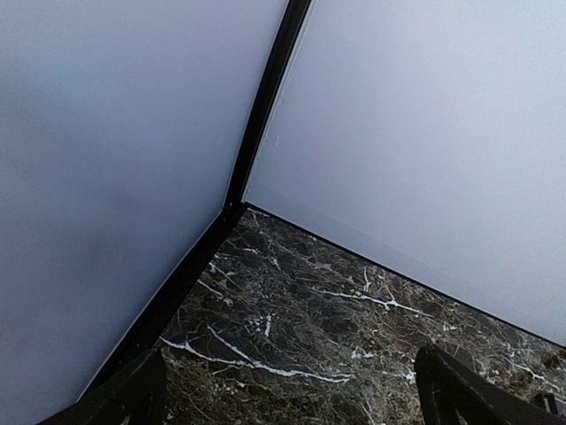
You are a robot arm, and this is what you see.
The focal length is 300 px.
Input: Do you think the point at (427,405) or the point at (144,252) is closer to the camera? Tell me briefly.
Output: Going with the point at (427,405).
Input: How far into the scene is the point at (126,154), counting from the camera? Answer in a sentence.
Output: The point at (126,154) sits about 23.9 cm away.
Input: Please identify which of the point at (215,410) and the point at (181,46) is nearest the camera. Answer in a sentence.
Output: The point at (181,46) is closer.
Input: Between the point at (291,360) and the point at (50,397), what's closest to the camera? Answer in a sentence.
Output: The point at (50,397) is closer.
